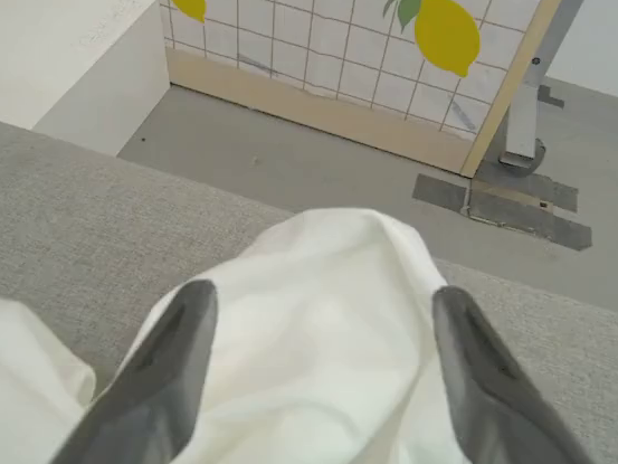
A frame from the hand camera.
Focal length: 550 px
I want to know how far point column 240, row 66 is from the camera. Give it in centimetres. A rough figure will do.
around 78 centimetres

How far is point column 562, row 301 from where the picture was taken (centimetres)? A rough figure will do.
around 26 centimetres

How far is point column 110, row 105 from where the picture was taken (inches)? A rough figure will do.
around 28 inches

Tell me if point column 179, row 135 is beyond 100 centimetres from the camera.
no

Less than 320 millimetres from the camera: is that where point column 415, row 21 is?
no

